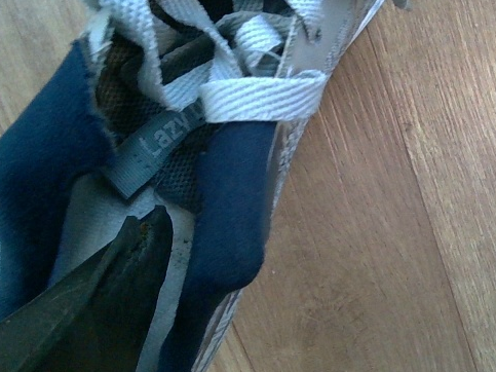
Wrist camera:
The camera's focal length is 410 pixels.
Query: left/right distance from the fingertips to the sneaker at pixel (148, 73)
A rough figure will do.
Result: From here, 4 centimeters to the left.
